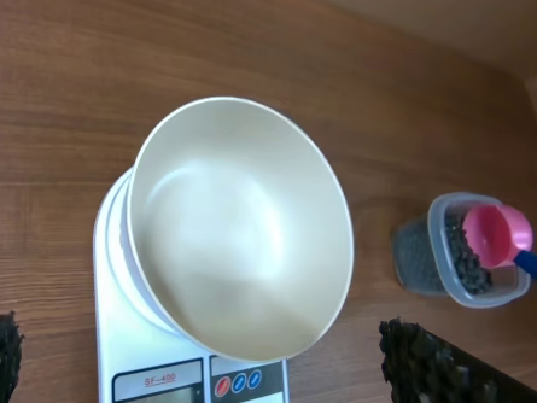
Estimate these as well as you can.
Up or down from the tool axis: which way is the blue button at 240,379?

down

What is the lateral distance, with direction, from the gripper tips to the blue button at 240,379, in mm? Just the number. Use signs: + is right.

24

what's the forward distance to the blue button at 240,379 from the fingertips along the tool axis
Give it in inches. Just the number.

5.5

